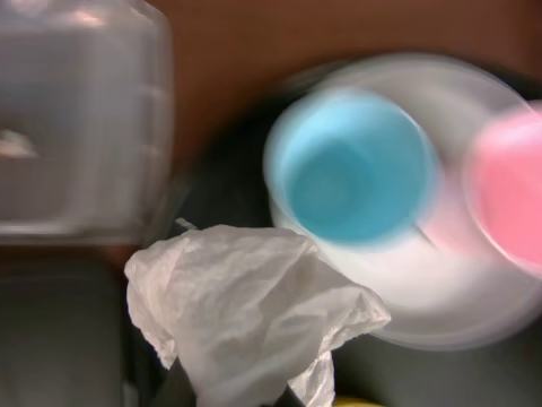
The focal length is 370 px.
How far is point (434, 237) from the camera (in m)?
0.253
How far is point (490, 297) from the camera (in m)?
0.238
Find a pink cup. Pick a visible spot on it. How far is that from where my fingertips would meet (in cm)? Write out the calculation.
Where the fingertips would meet: at (225, 334), depth ≈ 9.5 cm
Pink cup: at (527, 163), depth ≈ 17.3 cm
Forward = object depth − fingertip depth = 17.3 − 9.5 = 7.8 cm
Right of the fingertips ≈ 14.3 cm
Down from the fingertips ≈ -5.3 cm
Distance = √(forward² + right² + down²) = √(7.8² + 14.3² + (-5.3)²) = 17.1 cm
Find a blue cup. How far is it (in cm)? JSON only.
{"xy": [352, 164], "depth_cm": 25.2}
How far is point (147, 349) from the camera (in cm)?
25.7
